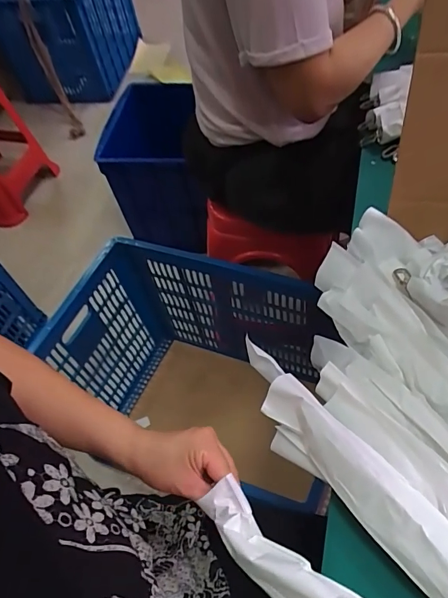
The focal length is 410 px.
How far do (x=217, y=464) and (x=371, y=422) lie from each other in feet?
0.485

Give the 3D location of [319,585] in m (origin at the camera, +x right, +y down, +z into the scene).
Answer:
(0.073, 0.219, 0.270)

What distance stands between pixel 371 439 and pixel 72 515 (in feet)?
0.851

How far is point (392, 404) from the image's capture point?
0.351 m

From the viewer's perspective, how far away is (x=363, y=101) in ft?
2.518

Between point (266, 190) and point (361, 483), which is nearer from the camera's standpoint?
point (361, 483)

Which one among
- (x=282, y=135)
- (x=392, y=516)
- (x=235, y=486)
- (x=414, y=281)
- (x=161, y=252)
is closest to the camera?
(x=392, y=516)

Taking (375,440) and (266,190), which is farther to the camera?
(266,190)

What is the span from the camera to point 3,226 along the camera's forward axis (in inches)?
86.21

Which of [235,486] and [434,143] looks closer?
[235,486]

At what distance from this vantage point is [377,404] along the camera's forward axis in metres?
0.354

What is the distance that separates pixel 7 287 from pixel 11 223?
841mm

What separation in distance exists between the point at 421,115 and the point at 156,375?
3.584ft

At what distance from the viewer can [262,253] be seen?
3.446ft

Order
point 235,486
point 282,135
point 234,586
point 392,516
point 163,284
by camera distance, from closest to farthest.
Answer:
point 392,516 → point 235,486 → point 234,586 → point 282,135 → point 163,284

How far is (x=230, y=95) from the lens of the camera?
2.711 ft

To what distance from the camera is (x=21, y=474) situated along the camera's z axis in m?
0.214

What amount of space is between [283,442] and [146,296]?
0.957m

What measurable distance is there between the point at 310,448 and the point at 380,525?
8.9 centimetres

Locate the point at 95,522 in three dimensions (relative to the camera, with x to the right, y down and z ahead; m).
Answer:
(-0.078, 0.136, 0.235)

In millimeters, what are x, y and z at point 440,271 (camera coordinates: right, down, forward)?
(215, -25, 402)

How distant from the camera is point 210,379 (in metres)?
1.311

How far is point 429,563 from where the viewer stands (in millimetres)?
259
